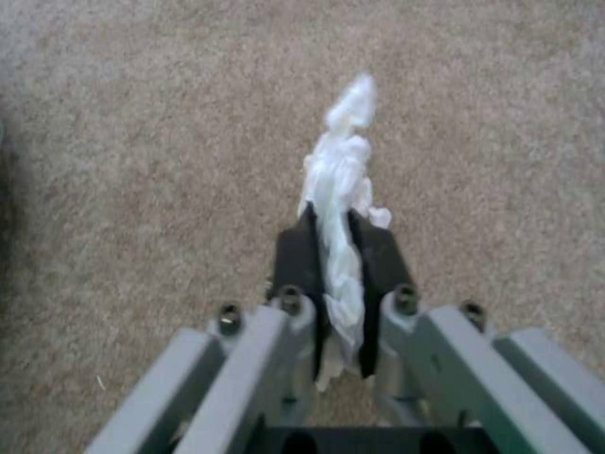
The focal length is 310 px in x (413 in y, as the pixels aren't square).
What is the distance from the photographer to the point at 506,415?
0.054 metres

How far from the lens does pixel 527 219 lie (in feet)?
0.477

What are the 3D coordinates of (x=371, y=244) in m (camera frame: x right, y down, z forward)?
(0.024, 0.005, 0.107)

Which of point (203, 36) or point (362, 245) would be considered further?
point (203, 36)

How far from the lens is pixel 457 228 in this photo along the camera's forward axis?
5.86 inches

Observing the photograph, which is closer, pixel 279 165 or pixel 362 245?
pixel 362 245

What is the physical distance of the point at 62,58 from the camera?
24.6 centimetres

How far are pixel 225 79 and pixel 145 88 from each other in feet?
0.194

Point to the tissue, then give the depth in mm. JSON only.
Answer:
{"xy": [340, 190], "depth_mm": 127}

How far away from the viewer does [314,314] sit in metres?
0.088

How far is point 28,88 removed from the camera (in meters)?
0.235

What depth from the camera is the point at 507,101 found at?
177 mm

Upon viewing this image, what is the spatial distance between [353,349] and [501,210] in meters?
0.101

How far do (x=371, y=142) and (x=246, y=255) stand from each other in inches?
3.32

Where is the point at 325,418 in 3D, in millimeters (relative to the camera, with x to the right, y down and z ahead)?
(9, 61, 129)

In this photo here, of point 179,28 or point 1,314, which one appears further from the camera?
point 179,28

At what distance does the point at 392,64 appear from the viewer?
7.85 inches

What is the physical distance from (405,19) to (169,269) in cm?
19.7
